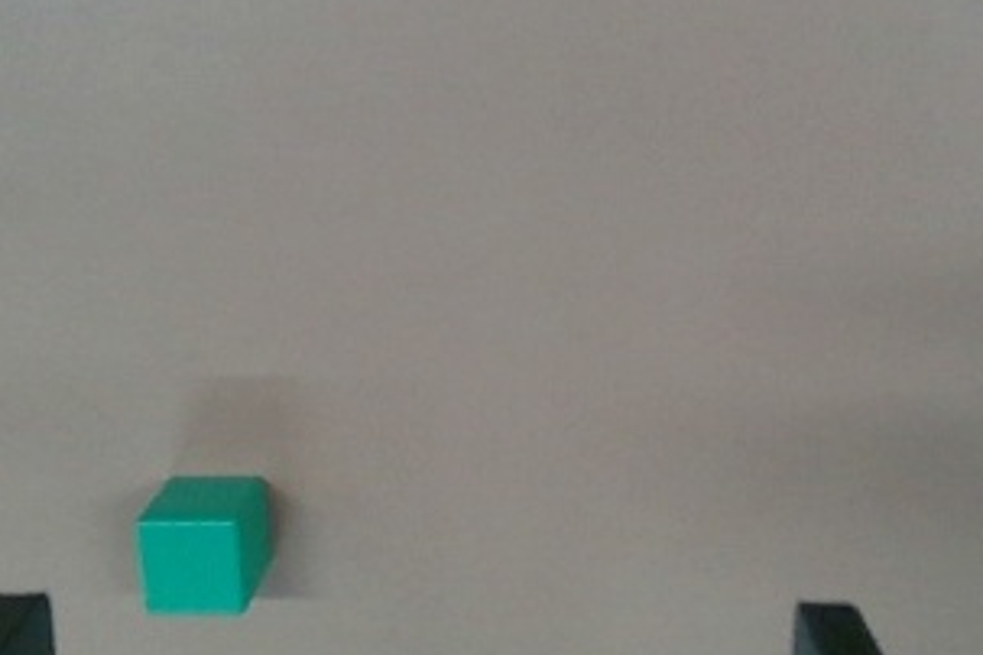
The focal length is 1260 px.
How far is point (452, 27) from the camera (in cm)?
59.0
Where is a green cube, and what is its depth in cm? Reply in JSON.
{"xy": [206, 543], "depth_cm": 58.7}
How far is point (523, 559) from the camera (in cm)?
64.2
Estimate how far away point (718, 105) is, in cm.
59.1
